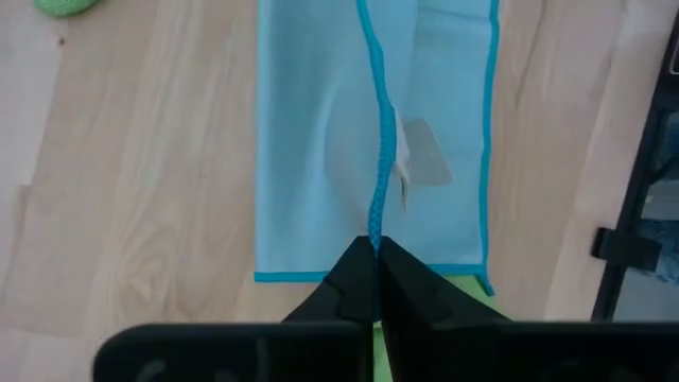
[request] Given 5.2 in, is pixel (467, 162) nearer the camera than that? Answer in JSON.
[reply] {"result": false}
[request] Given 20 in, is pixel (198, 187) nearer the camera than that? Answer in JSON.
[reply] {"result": true}
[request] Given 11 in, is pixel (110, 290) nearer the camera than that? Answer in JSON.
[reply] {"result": true}
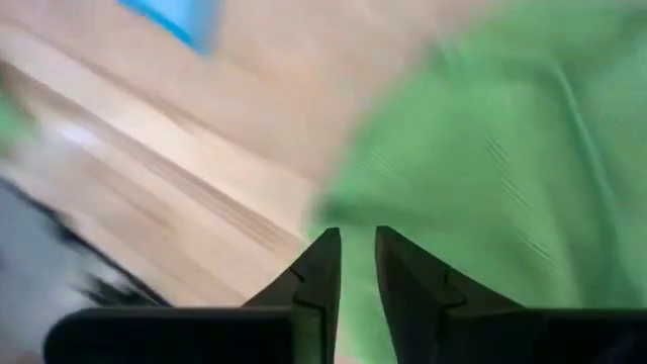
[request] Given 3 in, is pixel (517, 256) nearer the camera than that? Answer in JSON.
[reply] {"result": false}
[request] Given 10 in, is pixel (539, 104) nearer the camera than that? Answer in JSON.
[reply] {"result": true}
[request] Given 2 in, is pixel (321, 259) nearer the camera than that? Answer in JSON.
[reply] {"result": false}
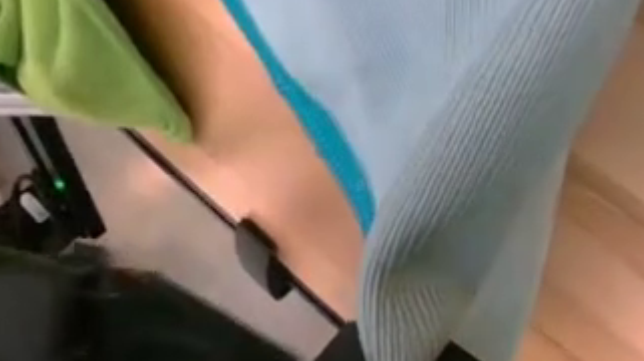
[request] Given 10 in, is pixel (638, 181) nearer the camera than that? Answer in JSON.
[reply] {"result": true}
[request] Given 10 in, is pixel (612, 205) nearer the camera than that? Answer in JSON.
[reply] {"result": true}
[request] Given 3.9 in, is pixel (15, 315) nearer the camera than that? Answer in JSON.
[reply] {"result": false}
